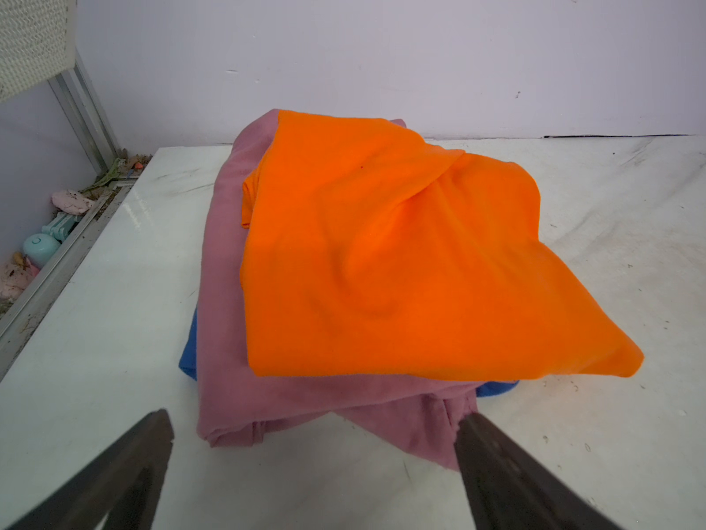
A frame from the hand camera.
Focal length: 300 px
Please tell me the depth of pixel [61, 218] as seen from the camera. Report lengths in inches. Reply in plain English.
In camera coordinates, pixel [61, 218] has a depth of 11.8 inches.

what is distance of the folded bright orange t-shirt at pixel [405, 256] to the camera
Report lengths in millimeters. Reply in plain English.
The z-distance from the camera to the folded bright orange t-shirt at pixel [405, 256] is 147 millimeters.

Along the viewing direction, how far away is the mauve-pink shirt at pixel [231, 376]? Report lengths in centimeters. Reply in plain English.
The mauve-pink shirt at pixel [231, 376] lies at roughly 13.8 centimeters from the camera.

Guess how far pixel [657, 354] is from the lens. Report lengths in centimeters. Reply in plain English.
The distance from the camera to pixel [657, 354] is 22.6 centimeters.

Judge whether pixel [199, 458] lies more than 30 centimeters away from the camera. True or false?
false

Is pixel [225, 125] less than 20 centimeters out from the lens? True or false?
false

